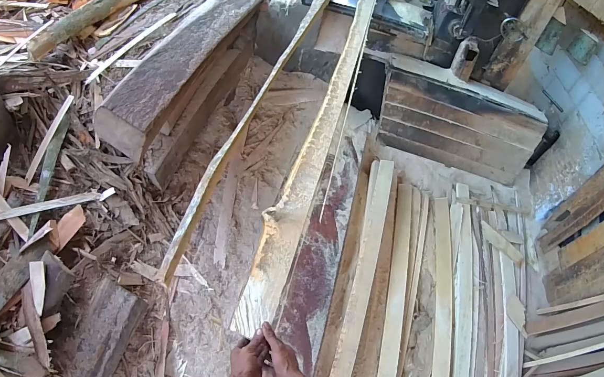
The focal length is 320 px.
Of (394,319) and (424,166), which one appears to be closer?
(394,319)

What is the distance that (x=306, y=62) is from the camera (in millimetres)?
2153

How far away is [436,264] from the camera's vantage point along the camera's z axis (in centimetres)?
177.1

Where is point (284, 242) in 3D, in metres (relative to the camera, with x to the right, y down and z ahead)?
(-0.041, 0.120, 0.722)

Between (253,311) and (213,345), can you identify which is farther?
(213,345)

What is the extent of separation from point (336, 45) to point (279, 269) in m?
1.825

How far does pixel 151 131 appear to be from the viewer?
44.66 inches

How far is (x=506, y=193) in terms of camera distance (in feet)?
6.899

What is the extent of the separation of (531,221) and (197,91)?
2.435 meters

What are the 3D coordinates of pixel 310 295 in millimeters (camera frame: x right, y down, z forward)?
(36, 500, 1449)

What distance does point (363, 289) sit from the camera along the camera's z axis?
1526 mm

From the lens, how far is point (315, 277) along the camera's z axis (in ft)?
5.014

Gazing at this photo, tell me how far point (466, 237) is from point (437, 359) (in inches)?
31.83

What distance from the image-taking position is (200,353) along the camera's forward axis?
1.208 m

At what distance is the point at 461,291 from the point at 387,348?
560 mm

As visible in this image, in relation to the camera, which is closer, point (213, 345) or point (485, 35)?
point (213, 345)

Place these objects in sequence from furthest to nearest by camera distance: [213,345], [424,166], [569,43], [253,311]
[424,166] > [569,43] > [213,345] > [253,311]

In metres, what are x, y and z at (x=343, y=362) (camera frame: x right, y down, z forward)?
(0.177, 0.798, 1.314)

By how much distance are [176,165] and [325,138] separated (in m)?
0.997

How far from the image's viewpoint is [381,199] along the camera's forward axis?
183.2 cm

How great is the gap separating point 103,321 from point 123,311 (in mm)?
103

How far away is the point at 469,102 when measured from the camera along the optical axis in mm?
1759

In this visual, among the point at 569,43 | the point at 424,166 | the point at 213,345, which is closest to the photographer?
the point at 213,345
